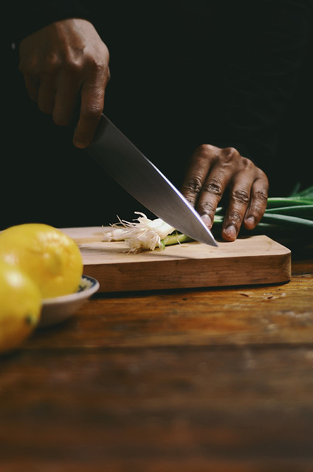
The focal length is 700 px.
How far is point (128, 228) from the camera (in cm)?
83.0
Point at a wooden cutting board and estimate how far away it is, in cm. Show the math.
Pixel: (181, 264)
Edge pixels: (84, 262), (290, 266)
Apparent span = √((290 - 84)² + (266 - 262)²) = 206 px
Physical span ≈ 22.0 cm
Depth = focal length · physical span / apparent span = 700 · 22.0 / 206 = 74.8 cm
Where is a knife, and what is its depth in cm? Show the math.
Pixel: (145, 182)
Edge pixels: (97, 133), (216, 244)
Apparent span = √((216 - 97)² + (244 - 133)²) = 163 px
Physical span ≈ 18.5 cm
Depth = focal length · physical span / apparent span = 700 · 18.5 / 163 = 79.4 cm
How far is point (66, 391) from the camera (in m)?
0.53
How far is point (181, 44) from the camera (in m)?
1.07
